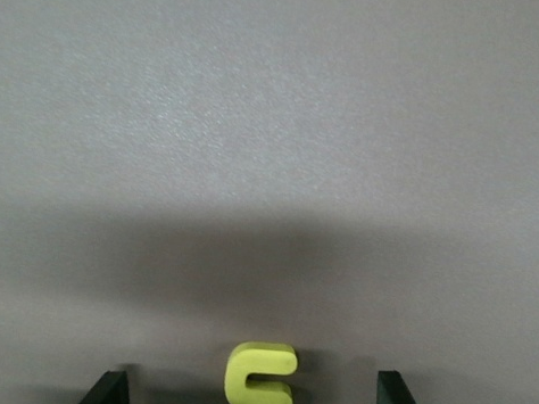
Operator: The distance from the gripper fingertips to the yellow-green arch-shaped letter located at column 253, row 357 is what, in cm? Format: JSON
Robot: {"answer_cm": 1.9}
